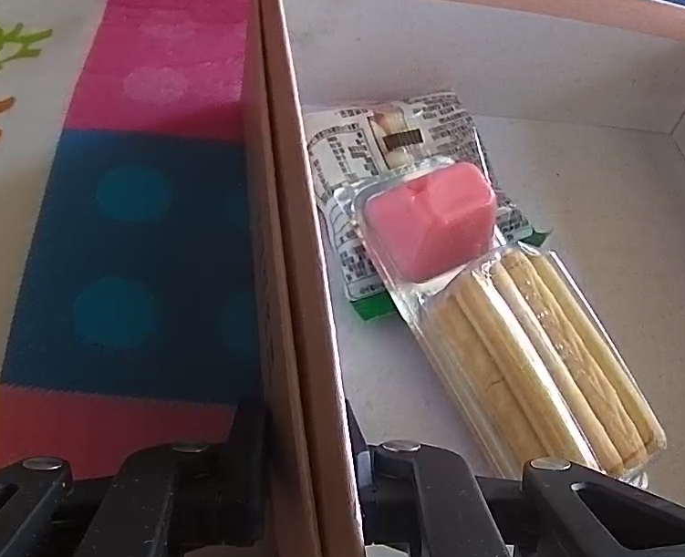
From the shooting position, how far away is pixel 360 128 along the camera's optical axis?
216 millimetres

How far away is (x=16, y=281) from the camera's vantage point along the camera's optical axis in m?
0.180

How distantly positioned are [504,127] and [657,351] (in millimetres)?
100

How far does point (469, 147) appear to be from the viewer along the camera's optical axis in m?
0.221

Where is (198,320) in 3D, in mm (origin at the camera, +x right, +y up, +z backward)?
(-39, -12, -184)

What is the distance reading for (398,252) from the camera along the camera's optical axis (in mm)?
188

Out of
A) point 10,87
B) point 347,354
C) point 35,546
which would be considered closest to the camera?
point 35,546

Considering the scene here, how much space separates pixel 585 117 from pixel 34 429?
0.220 m

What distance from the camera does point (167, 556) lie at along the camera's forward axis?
7.3 cm

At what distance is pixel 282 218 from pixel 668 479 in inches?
5.28

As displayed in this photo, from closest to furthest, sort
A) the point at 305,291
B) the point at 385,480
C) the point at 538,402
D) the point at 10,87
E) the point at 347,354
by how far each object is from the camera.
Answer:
the point at 385,480
the point at 305,291
the point at 538,402
the point at 347,354
the point at 10,87

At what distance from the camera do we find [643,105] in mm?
247

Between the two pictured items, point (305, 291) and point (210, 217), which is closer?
point (305, 291)

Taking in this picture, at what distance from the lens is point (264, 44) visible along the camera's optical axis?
0.165 metres

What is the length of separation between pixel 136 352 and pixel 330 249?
0.207 feet

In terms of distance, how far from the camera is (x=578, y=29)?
0.724 ft

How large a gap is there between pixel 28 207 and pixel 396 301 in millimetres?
115

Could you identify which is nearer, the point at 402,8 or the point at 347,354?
the point at 347,354

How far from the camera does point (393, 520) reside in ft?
0.310

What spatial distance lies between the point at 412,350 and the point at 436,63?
3.97 inches

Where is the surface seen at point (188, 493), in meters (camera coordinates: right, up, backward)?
(-0.021, -0.030, -0.090)

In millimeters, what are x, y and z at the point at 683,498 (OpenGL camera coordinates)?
(100, -64, -174)

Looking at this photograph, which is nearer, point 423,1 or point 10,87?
point 423,1
